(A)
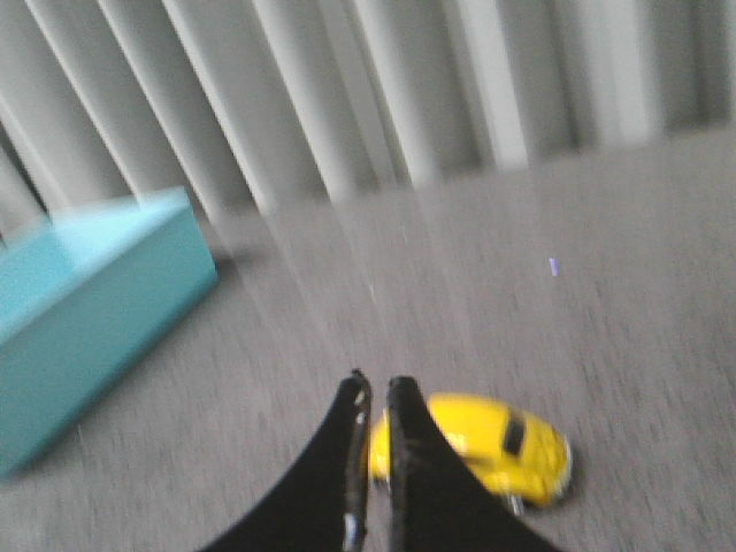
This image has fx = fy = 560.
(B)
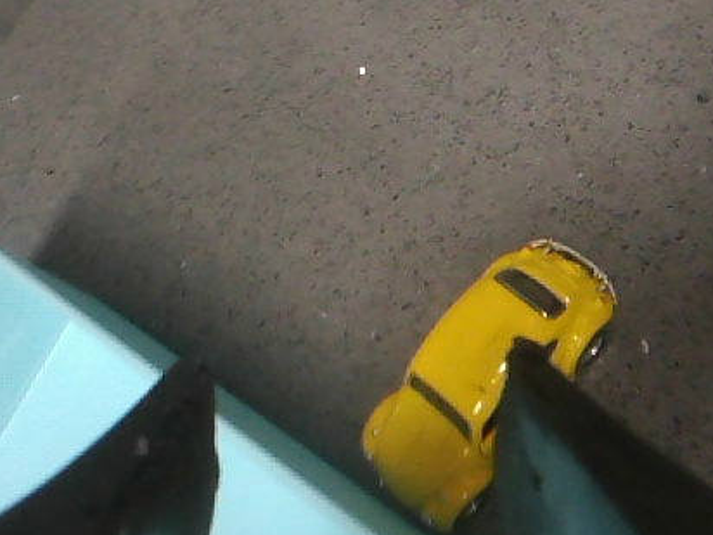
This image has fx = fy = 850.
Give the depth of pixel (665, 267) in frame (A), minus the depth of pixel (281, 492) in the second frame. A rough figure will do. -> 6 centimetres.
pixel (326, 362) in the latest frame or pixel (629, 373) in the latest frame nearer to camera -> Pixel (629, 373) in the latest frame.
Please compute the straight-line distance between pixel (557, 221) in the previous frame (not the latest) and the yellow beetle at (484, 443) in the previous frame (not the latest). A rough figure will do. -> Approx. 29 centimetres.
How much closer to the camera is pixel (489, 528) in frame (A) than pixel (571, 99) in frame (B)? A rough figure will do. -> 29 centimetres.
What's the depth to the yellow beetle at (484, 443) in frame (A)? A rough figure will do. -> Approx. 27 centimetres.
